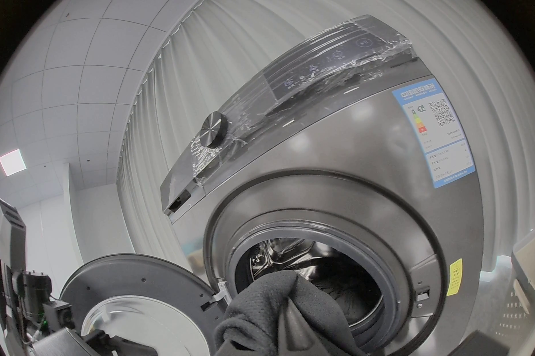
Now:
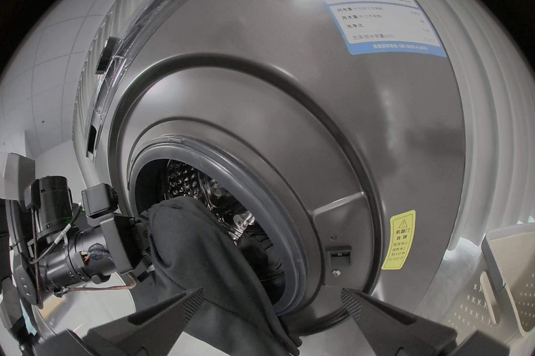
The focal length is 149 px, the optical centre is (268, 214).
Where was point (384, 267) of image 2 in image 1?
[448, 294]
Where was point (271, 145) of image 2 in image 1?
[387, 232]
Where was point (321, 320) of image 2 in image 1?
[401, 351]
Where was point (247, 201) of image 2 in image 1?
[367, 267]
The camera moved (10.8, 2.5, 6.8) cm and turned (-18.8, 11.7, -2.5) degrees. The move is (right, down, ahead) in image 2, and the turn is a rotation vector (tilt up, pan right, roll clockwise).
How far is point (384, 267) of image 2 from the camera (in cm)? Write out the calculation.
In image 1: (448, 294)
Lens distortion: too large to triangulate
Depth ≈ 11.5 cm
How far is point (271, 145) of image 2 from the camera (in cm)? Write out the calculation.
In image 1: (387, 232)
Lens distortion: too large to triangulate
Depth ≈ 10.5 cm
